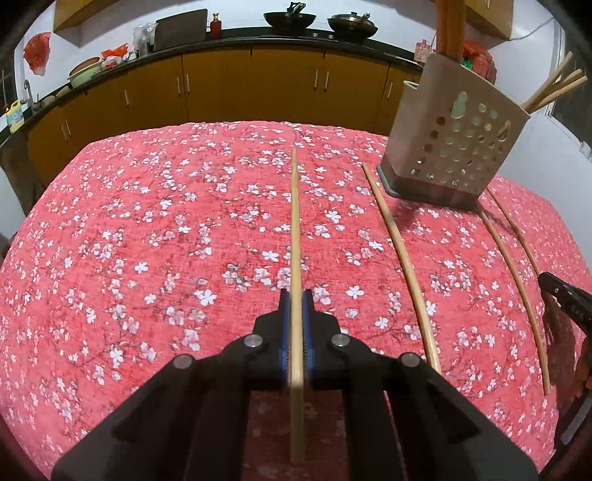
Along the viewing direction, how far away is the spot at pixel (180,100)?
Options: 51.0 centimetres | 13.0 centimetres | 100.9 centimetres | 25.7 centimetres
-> 100.9 centimetres
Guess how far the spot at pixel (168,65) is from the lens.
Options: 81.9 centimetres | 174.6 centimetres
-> 81.9 centimetres
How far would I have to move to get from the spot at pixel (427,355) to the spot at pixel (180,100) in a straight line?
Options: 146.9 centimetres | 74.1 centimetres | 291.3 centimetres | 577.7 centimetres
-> 146.9 centimetres
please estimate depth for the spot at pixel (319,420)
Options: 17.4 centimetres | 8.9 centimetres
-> 8.9 centimetres
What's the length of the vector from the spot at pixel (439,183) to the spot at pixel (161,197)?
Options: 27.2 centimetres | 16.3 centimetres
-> 27.2 centimetres
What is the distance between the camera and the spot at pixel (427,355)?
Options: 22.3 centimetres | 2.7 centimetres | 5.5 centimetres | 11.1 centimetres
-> 11.1 centimetres
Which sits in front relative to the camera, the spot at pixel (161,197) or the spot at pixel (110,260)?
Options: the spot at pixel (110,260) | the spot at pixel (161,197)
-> the spot at pixel (110,260)
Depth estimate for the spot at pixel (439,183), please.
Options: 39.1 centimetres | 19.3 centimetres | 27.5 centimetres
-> 19.3 centimetres
